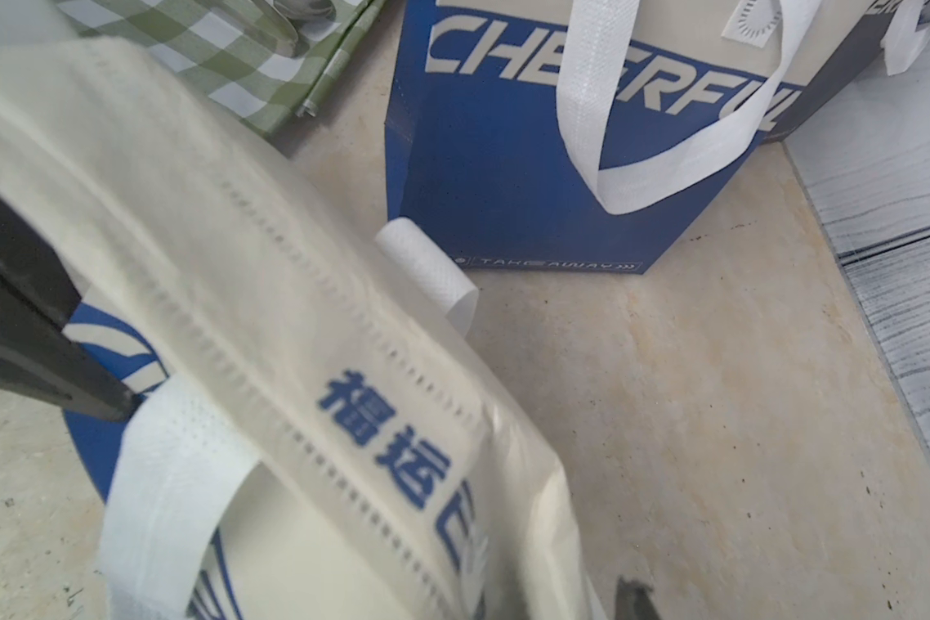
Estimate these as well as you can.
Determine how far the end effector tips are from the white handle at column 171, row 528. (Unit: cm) 8.4 centimetres
